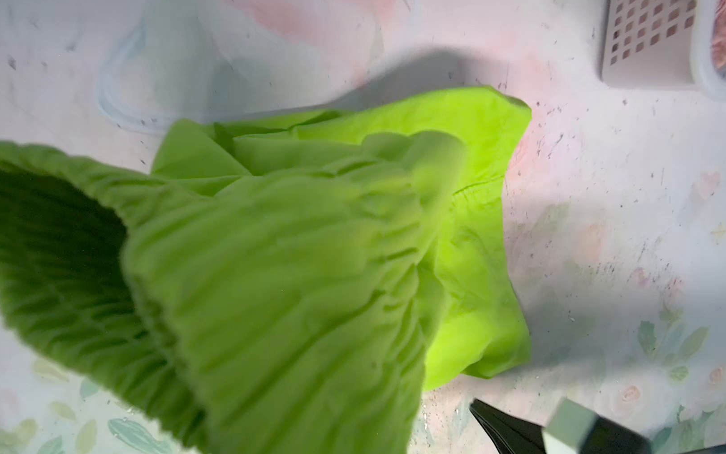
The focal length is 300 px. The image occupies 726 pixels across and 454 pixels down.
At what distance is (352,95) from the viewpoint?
0.933ft

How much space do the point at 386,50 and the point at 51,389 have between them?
0.42m

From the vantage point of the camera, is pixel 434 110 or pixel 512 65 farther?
pixel 512 65

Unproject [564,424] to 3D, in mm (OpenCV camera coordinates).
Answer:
(127, 117, 189)

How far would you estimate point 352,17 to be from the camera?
0.28 m

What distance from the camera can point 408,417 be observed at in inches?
3.88

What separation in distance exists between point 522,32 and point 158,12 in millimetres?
324

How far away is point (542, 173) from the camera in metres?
0.34

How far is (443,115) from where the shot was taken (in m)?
0.28

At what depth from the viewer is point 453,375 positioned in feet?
1.11

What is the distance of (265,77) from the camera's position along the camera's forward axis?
0.27m

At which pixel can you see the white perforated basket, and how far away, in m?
[652, 20], 0.282 m

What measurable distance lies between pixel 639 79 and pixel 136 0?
17.25 inches

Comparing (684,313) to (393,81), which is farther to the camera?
(684,313)

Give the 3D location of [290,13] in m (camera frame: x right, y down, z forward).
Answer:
(-0.062, -0.166, 0.265)

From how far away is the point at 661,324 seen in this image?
16.39 inches

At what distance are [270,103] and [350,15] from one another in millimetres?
99

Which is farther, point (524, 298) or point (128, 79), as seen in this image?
point (524, 298)
